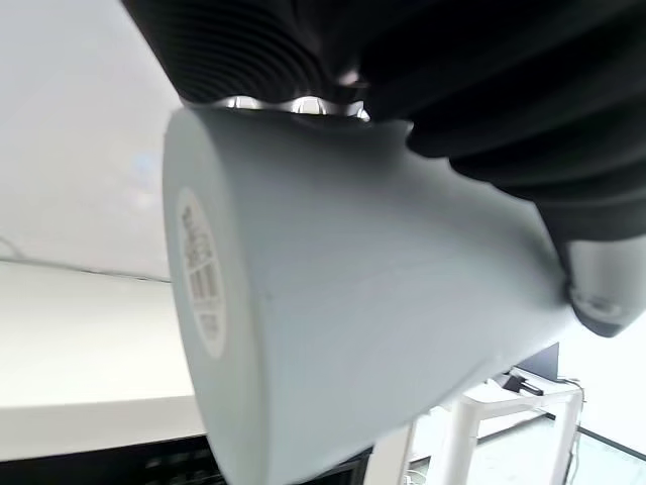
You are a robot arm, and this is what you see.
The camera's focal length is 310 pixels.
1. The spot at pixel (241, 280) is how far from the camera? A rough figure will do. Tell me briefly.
The range from the camera to the spot at pixel (241, 280) is 7 cm.
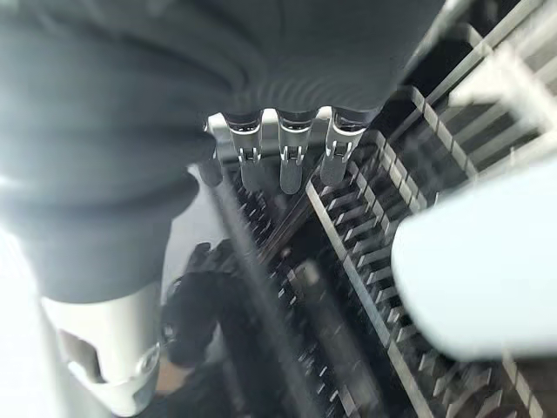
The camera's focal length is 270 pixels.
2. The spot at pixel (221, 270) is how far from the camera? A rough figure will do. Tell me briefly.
The range from the camera to the spot at pixel (221, 270) is 21 cm.
